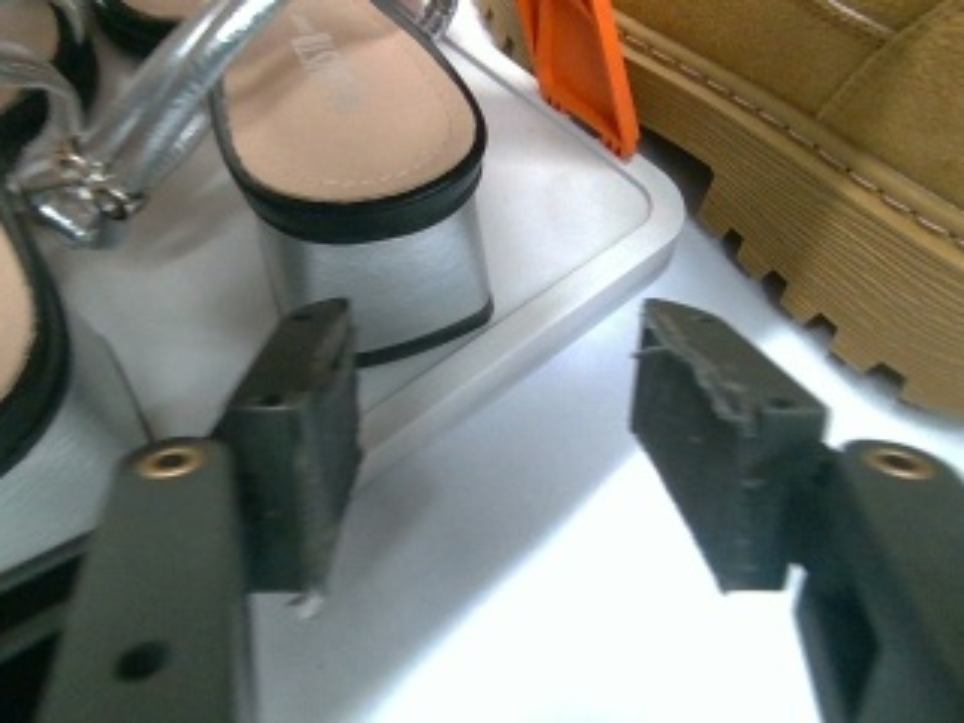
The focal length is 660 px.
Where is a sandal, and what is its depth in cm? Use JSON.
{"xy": [350, 128], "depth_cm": 12.6}
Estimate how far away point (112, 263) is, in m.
0.174
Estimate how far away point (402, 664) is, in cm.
13.3
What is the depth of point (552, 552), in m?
0.146
